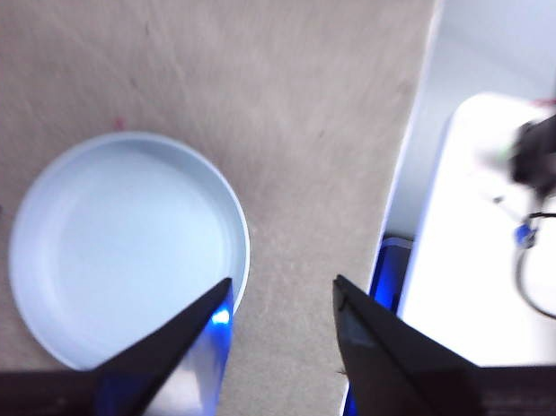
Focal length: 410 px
- Estimate the camera's range to the spot at (240, 303).
- 357 mm
- What's the distance between the spot at (357, 292) and the spot at (14, 38)?
- 433 mm
- Which is the closer of the two, the spot at (357, 195) or the spot at (357, 292)?
- the spot at (357, 292)
- Give me the depth of the spot at (89, 63).
- 386 mm
- Estimate how far from the lens the spot at (529, 136) is.
- 316 mm
- how far away is the spot at (438, 13) from the camera in this shot
- 370 mm
